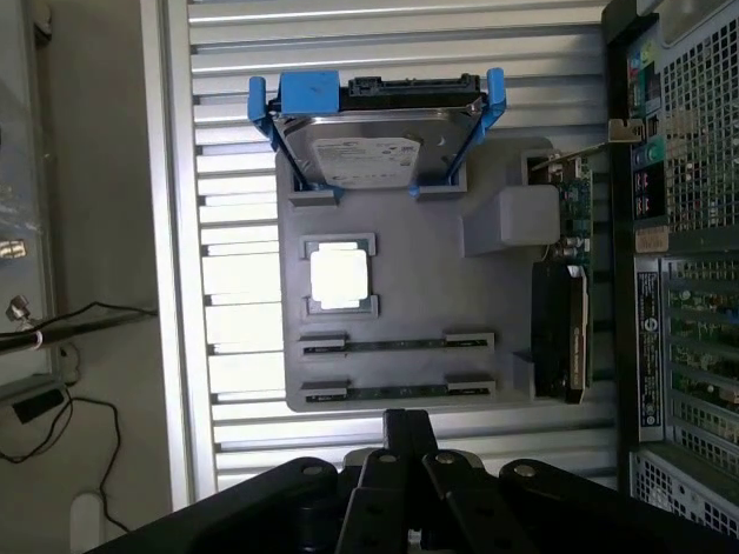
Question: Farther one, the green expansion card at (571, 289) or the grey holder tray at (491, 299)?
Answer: It would be the grey holder tray.

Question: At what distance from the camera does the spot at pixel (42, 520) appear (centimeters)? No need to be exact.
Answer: Approximately 126 centimetres.

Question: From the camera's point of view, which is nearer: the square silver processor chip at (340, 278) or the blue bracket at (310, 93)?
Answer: I'd say the blue bracket.

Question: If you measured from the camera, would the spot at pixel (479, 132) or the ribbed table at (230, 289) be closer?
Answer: That's the spot at pixel (479, 132).

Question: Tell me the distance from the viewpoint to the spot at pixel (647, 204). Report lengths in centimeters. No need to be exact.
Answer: Roughly 33 centimetres.

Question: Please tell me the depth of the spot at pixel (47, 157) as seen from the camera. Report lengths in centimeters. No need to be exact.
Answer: 124 centimetres or so.

